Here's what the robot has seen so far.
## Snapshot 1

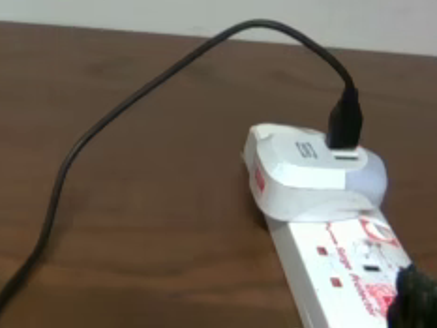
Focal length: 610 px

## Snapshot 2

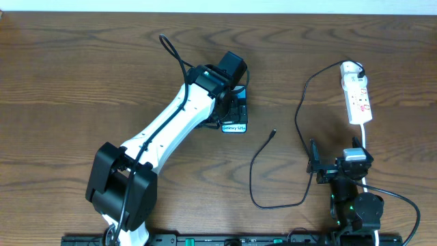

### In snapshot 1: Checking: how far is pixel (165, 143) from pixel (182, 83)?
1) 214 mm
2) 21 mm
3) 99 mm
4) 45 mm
3

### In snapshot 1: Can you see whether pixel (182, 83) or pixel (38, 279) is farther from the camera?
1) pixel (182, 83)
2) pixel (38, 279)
1

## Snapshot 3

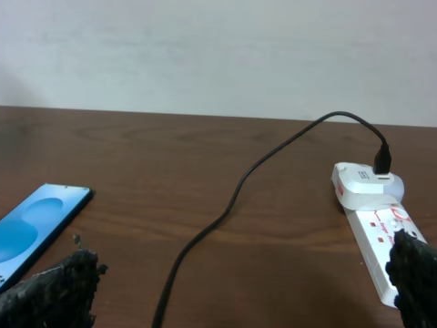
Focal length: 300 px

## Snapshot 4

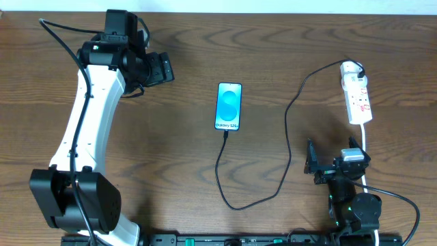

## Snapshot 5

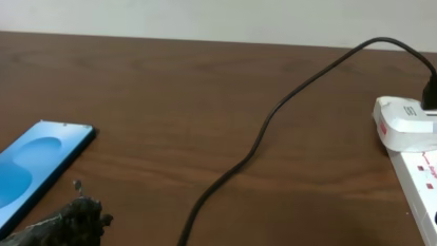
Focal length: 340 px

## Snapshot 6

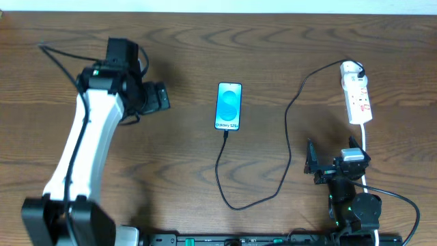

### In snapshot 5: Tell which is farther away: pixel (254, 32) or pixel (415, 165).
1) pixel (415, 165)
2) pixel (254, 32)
2

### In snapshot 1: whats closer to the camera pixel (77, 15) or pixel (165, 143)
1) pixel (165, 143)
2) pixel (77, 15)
1

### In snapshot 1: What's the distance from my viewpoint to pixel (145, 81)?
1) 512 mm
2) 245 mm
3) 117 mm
1

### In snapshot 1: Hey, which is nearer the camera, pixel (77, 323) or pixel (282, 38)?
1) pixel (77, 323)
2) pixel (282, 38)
1

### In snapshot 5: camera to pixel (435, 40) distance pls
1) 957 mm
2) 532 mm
2

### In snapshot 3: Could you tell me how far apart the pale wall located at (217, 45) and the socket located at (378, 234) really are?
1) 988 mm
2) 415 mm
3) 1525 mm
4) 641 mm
2

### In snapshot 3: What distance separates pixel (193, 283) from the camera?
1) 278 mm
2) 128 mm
1

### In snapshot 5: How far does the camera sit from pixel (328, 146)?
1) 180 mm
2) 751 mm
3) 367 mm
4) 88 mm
3

